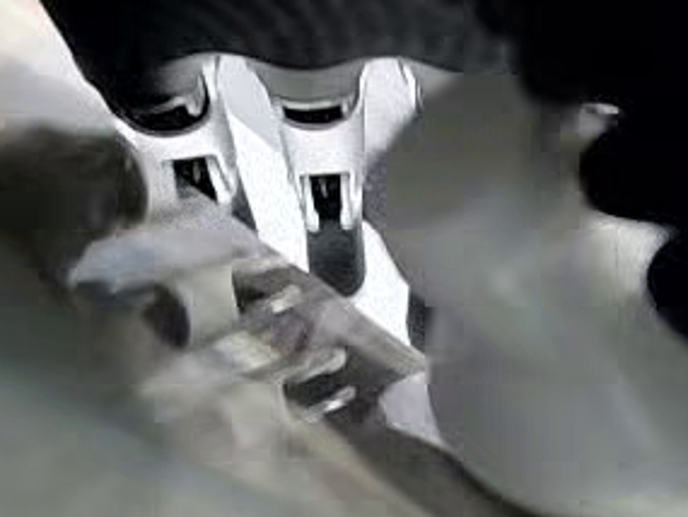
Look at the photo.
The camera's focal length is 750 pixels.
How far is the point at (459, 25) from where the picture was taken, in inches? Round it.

3 inches

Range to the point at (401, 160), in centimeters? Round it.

8 centimeters

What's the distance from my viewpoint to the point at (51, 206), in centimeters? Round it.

16 centimeters

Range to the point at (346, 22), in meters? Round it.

0.07 meters

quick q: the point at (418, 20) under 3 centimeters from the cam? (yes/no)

no

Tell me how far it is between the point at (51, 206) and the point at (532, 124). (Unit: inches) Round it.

5 inches

